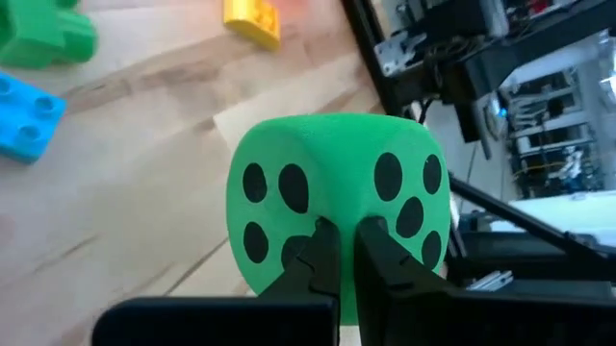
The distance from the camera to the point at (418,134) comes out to 12cm.
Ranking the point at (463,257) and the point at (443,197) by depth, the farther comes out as the point at (463,257).
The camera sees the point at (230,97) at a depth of 27cm.
